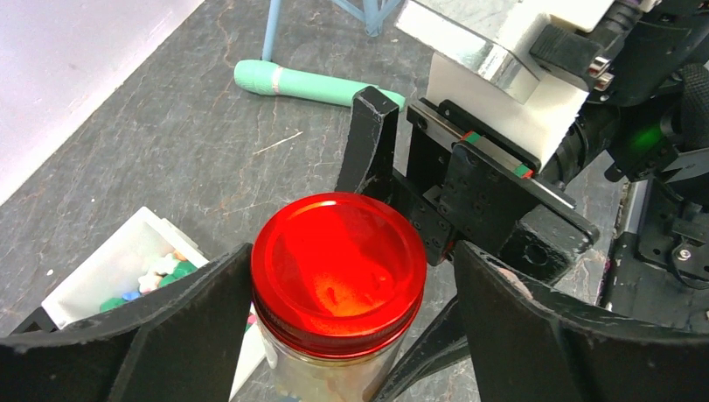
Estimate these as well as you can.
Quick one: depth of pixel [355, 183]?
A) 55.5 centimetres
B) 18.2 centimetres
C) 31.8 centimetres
B
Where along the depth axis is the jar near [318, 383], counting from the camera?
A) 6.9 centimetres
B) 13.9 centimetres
B
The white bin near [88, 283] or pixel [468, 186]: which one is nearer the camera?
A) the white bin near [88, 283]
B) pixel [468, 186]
B
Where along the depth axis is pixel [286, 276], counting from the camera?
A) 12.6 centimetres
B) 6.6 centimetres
A
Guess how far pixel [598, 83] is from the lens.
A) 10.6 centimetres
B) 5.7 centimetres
A
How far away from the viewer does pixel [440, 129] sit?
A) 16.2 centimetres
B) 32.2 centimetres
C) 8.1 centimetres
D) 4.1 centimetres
A
